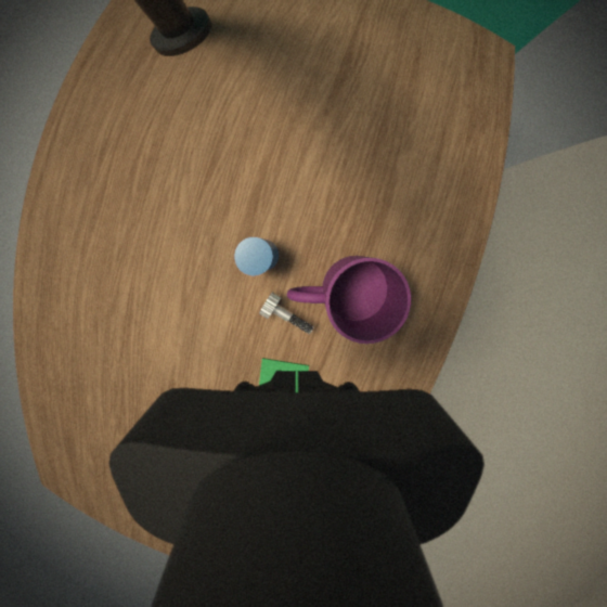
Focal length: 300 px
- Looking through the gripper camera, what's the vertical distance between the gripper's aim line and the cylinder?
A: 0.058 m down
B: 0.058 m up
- B: 0.058 m up
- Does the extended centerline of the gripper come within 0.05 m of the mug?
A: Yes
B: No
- B: No
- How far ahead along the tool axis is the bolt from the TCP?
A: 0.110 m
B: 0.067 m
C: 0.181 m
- C: 0.181 m
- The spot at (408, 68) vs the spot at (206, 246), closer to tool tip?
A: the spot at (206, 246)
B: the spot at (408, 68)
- A: the spot at (206, 246)
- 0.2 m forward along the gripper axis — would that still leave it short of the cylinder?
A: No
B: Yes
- A: No
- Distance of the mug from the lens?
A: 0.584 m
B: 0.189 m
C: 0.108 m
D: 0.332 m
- D: 0.332 m
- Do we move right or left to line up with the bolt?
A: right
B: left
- B: left
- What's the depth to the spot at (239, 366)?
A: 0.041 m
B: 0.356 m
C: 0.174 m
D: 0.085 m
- B: 0.356 m
